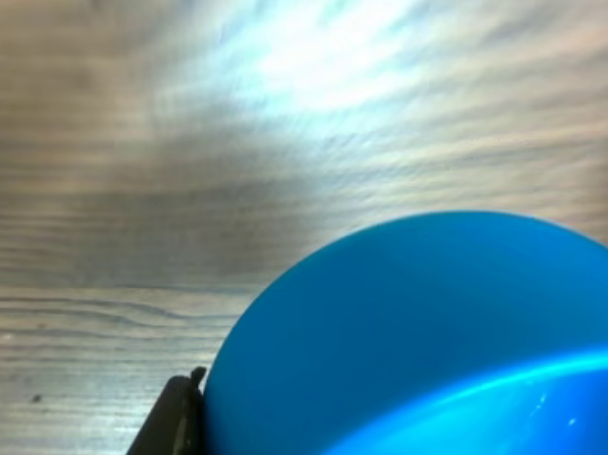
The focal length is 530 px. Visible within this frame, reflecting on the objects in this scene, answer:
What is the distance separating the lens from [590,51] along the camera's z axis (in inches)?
9.30

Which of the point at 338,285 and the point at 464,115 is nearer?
the point at 338,285

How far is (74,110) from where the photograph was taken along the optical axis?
193 mm

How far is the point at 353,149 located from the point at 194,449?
0.168 m

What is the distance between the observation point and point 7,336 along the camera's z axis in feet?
0.683

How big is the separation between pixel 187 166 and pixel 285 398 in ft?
0.497

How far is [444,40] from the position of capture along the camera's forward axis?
0.221 meters

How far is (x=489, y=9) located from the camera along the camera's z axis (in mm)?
221

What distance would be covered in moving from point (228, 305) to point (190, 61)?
0.102m

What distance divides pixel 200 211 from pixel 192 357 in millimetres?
66

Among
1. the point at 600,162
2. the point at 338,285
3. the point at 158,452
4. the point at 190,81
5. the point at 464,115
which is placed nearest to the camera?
the point at 158,452

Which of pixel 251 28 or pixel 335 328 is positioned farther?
pixel 251 28

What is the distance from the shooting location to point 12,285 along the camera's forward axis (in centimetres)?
20.3

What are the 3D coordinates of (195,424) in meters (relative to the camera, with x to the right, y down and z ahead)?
(-0.016, 0.029, 0.076)

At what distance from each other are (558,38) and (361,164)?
9.4 cm

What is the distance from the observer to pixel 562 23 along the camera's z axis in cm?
23.0

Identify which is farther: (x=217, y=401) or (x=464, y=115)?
(x=464, y=115)

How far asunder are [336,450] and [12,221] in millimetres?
182

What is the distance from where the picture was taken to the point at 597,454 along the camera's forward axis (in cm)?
11.7

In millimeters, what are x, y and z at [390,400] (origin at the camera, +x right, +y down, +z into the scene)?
(10, 20, 64)

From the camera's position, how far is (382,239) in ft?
0.304

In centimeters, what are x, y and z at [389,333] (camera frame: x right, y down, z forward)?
(1.1, 1.4, 7.3)

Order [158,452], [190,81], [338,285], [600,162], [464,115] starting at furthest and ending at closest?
1. [600,162]
2. [464,115]
3. [190,81]
4. [338,285]
5. [158,452]
